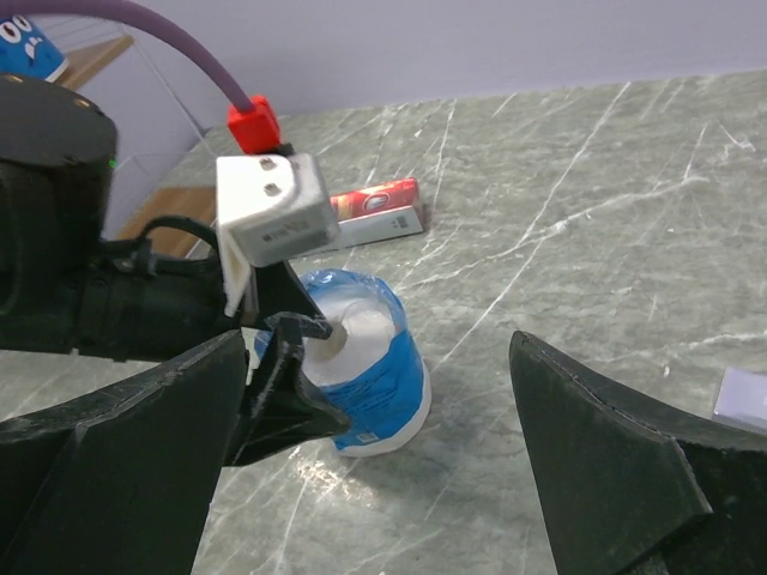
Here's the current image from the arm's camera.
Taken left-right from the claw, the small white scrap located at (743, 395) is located 226 millimetres right.
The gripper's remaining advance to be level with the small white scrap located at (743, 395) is 55 millimetres.
